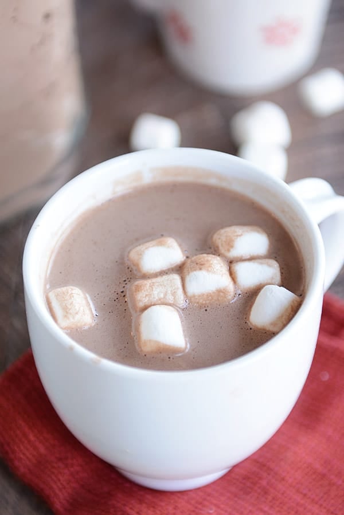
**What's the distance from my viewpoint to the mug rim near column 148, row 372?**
29.5 cm

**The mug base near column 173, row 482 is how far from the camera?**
34.2 cm

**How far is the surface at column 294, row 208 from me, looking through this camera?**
34.0 cm

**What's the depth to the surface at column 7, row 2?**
38.8 cm

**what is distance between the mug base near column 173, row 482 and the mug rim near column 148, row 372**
6.3 cm

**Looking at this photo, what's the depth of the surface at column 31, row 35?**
40.7 cm

